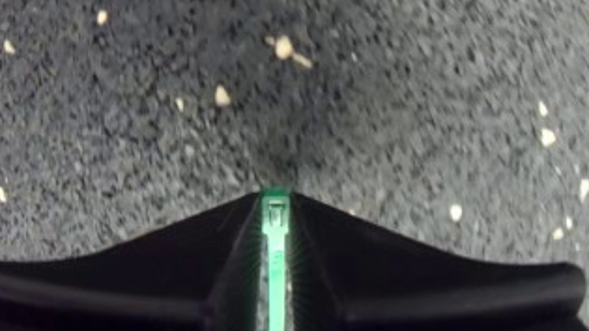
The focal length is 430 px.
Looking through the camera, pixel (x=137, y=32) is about 109 mm away.
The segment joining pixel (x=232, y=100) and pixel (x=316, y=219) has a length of 50 mm.
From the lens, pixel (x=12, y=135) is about 121 mm away.
